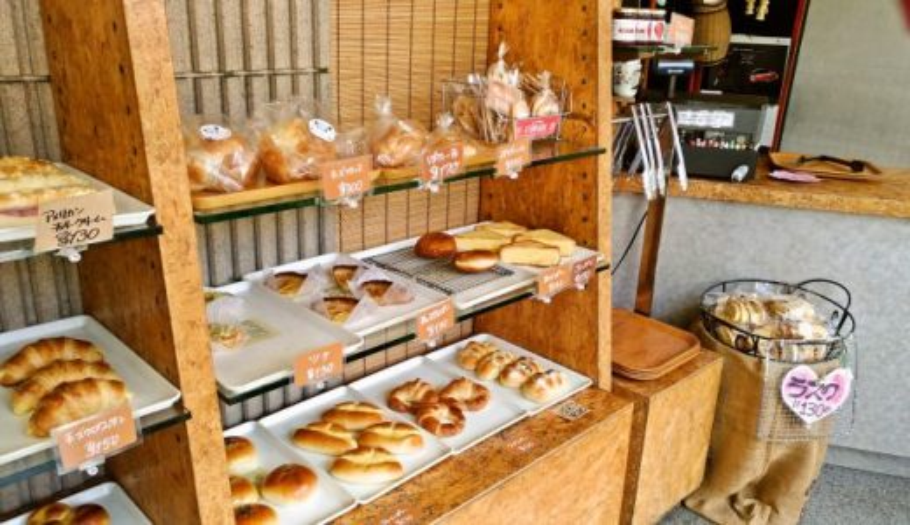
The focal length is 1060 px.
Give me a length estimate for the white display tray at x=380, y=314.
=> 0.4 m
Say how far the croissant at x=55, y=380 is from the white display tray at x=380, y=314.
=> 0.6 m
Who's closer to the camera, the white display tray at x=380, y=314 or the croissant at x=55, y=380?
=> The croissant
